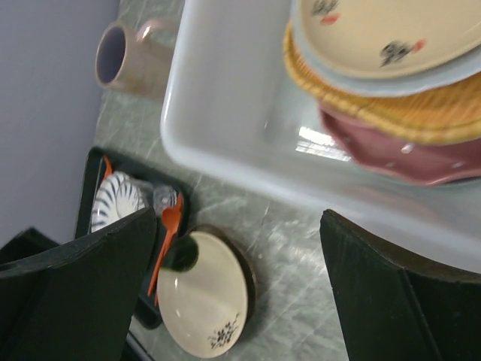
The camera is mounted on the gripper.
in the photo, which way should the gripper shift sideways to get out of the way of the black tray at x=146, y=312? Right.
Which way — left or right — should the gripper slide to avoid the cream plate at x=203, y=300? Right.
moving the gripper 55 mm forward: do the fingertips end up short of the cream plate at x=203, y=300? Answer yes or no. No.
